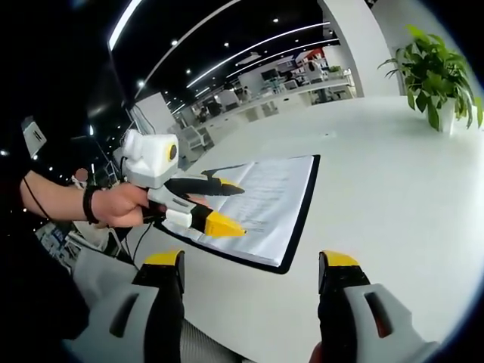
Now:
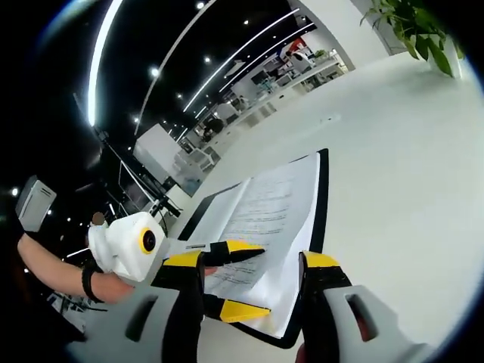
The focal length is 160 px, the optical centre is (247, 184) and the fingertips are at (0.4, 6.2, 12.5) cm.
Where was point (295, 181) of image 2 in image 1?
[292, 172]
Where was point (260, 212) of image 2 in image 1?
[263, 186]
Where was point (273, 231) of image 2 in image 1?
[273, 199]
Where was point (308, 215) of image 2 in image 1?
[298, 200]
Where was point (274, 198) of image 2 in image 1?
[275, 179]
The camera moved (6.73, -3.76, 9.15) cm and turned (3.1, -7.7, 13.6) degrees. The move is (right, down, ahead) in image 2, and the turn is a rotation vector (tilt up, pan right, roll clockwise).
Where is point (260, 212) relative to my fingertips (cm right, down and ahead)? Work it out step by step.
Same point in image 1: (263, 186)
Lens distortion: small
Without the rotation = (263, 186) rotated by (-3.1, 7.7, -13.6) degrees = (286, 188)
Parallax in x = 286 - 260 = 26 px
Pixels from centre = 286 - 247 = 39 px
Depth = (focal length × move right - pixels from centre × move ahead) / parallax = (160 × 6.73 - 39 × 9.15) / 26 = (1076.8 - 356.85) / 26 = 719.95 / 26 = 27.7 cm
Right of the camera = (x - centre x) × depth / focal length = (260 - 247) × 27.7 / 160 = 2.3 cm
Down from the camera = (y - centre y) × depth / focal length = (212 - 184) × 27.7 / 160 = 4.8 cm
Offset = (right, down, depth) - fingertips = (2.3, 4.8, 27.7) - (0.4, 6.2, 12.5) = (1.9, -1.4, 15.2) cm
Would closing now pinch that exact spot? no
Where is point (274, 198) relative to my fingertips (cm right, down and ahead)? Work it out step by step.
Same point in image 1: (275, 179)
Lens distortion: small
Without the rotation = (275, 179) rotated by (-3.1, 7.7, -13.6) degrees = (297, 178)
Parallax in x = 297 - 274 = 23 px
Pixels from centre = 297 - 247 = 50 px
Depth = (focal length × move right - pixels from centre × move ahead) / parallax = (160 × 6.73 - 50 × 9.15) / 23 = (1076.8 - 457.5) / 23 = 619.3 / 23 = 26.9 cm
Right of the camera = (x - centre x) × depth / focal length = (274 - 247) × 26.9 / 160 = 4.5 cm
Down from the camera = (y - centre y) × depth / focal length = (198 - 184) × 26.9 / 160 = 2.4 cm
Offset = (right, down, depth) - fingertips = (4.5, 2.4, 26.9) - (0.4, 6.2, 12.5) = (4.1, -3.8, 14.4) cm
Would closing now pinch that exact spot? no
